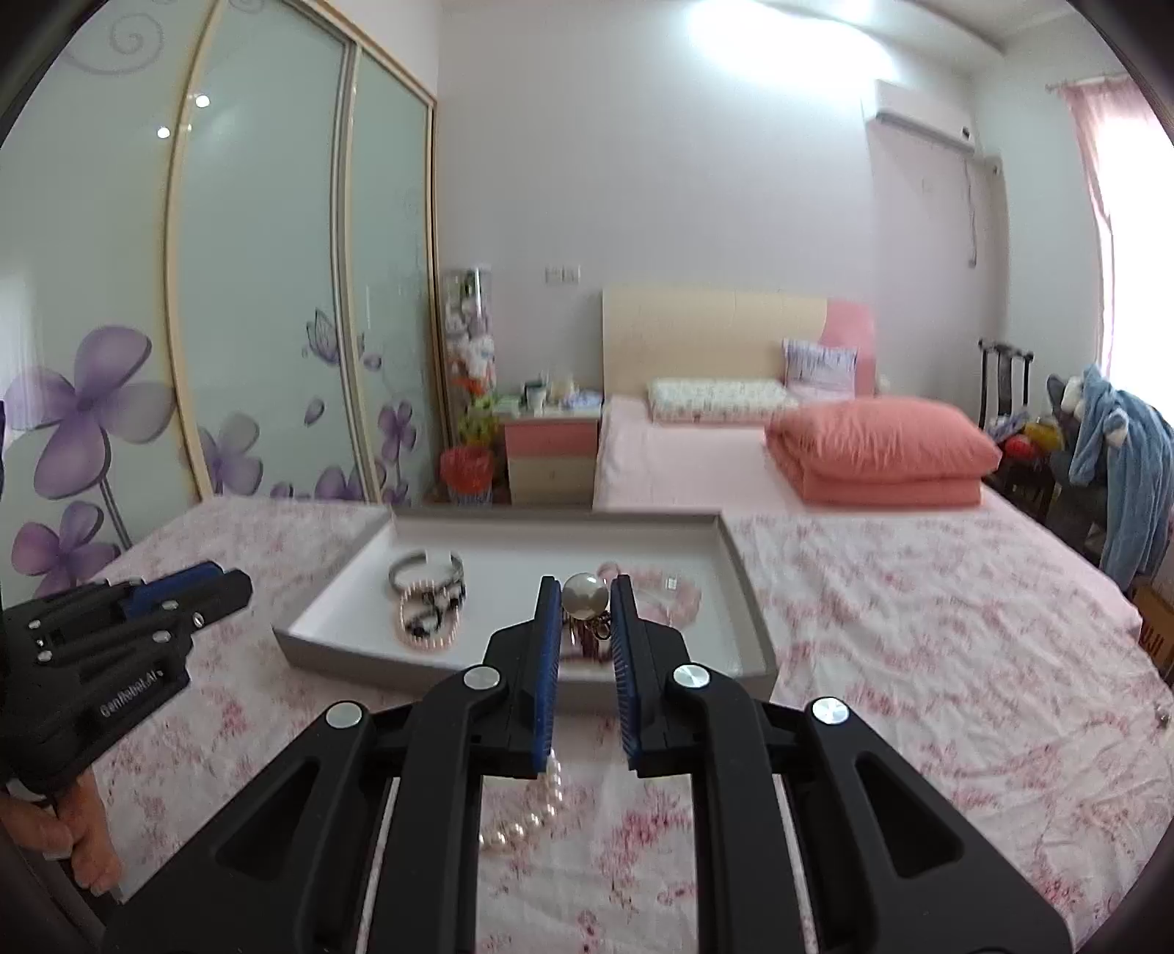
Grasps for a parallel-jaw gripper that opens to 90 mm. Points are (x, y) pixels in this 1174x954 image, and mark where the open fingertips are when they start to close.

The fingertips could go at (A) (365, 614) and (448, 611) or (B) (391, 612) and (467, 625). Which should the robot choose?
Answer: B

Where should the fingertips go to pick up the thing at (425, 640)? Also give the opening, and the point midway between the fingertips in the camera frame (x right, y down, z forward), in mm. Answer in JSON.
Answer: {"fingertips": [[391, 610], [475, 602]], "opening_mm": 69, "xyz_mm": [-119, 101, 329]}

